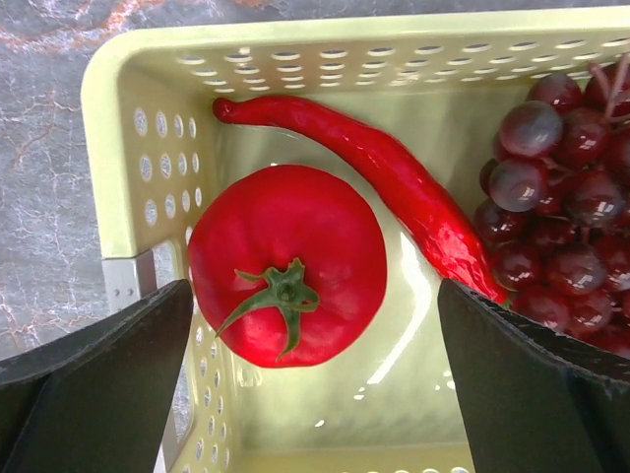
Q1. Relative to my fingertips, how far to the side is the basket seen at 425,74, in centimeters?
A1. Estimate: 4.4 cm right.

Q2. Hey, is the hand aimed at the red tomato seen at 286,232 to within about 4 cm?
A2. Yes

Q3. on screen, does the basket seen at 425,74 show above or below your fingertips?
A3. The basket seen at 425,74 appears above the fingertips in the 2D image.

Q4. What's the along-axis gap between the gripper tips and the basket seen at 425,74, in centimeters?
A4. 7.4 cm ahead.

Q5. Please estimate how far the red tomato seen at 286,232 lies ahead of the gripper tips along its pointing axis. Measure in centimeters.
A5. 1.4 cm along the approach axis.

